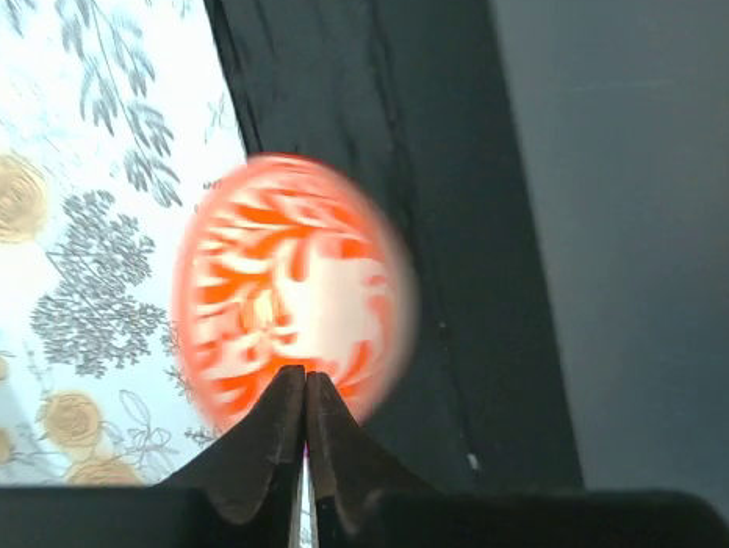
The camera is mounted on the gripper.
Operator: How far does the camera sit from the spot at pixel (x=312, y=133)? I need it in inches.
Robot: around 11.0 inches
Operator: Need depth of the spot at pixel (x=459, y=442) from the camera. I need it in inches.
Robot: around 12.3 inches
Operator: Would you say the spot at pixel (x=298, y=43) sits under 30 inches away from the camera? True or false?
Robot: true
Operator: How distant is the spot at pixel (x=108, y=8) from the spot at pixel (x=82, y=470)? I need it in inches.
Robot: around 8.3 inches
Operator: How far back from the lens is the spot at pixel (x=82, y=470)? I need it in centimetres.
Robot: around 28.0 centimetres
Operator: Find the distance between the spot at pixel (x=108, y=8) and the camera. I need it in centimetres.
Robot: around 25.6 centimetres
